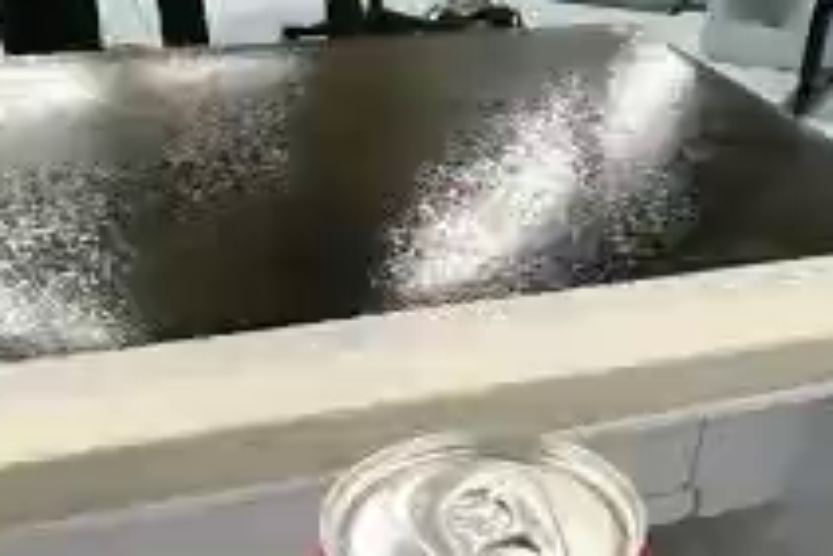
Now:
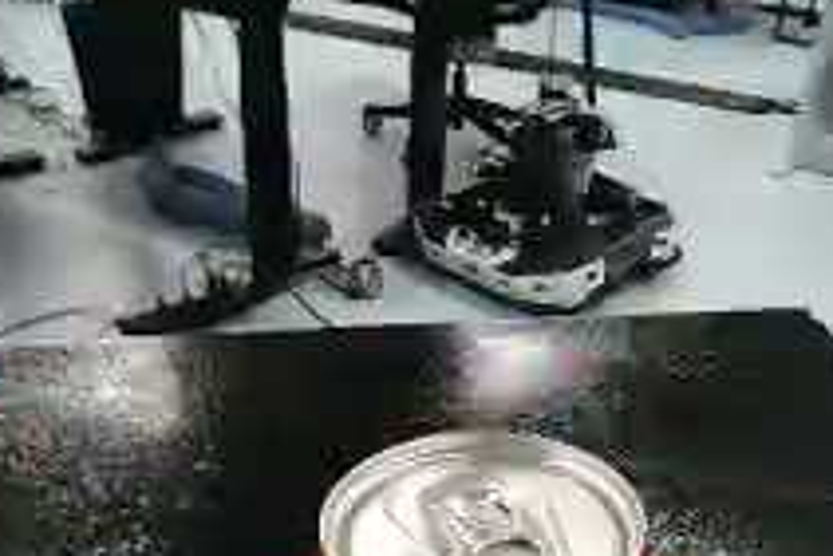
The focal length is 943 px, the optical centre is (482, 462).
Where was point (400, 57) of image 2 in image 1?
out of view
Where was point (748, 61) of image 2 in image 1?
out of view
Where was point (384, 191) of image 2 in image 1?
hidden
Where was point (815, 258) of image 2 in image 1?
hidden
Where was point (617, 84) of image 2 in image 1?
out of view
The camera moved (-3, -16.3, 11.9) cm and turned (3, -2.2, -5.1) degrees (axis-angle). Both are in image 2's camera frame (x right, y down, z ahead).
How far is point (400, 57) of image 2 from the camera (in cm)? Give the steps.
Same point in image 1: out of view, so can't triangulate
Depth ≈ 431.4 cm
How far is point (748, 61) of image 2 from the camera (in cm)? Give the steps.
Same point in image 1: out of view, so can't triangulate
Depth ≈ 468.4 cm
